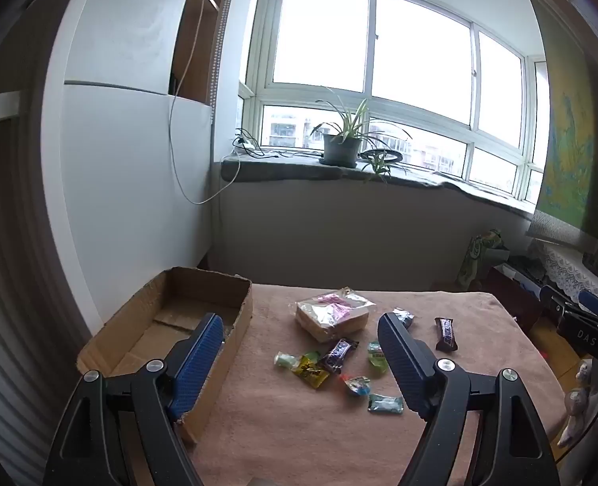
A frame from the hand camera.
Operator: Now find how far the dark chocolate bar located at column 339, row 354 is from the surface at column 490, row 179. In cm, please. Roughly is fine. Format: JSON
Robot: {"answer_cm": 211}
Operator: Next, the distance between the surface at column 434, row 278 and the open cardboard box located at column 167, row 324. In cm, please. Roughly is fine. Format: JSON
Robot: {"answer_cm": 107}
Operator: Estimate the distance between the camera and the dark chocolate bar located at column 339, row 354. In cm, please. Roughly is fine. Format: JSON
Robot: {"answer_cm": 31}
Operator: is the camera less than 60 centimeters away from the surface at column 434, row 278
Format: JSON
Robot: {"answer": false}
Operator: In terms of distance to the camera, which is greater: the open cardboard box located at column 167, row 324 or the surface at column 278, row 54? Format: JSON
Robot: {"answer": "surface at column 278, row 54"}
